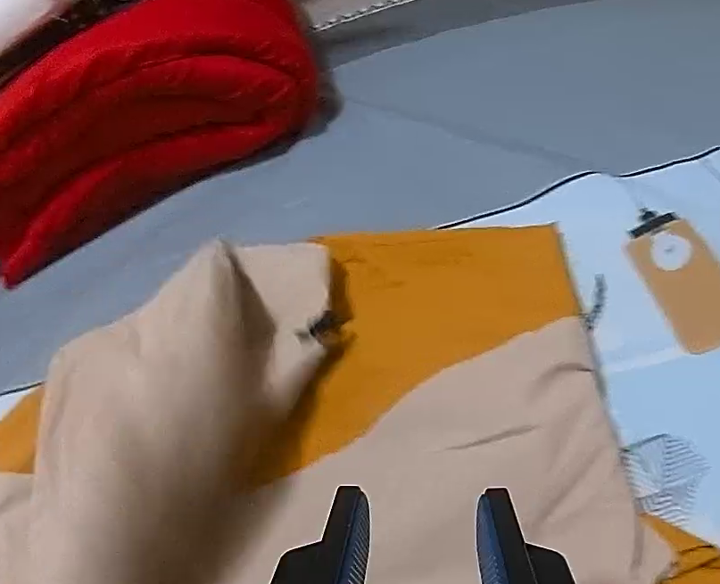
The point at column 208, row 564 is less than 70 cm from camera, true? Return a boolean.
true

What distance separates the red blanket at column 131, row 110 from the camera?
about 60.6 cm

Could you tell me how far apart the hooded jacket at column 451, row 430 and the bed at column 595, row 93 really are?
about 42.6 cm

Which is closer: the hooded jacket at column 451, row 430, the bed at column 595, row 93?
the hooded jacket

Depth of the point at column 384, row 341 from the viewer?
about 36.9 cm

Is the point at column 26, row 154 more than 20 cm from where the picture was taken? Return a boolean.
true

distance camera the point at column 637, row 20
about 64.8 cm

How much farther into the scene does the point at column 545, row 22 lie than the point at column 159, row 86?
about 13.9 cm

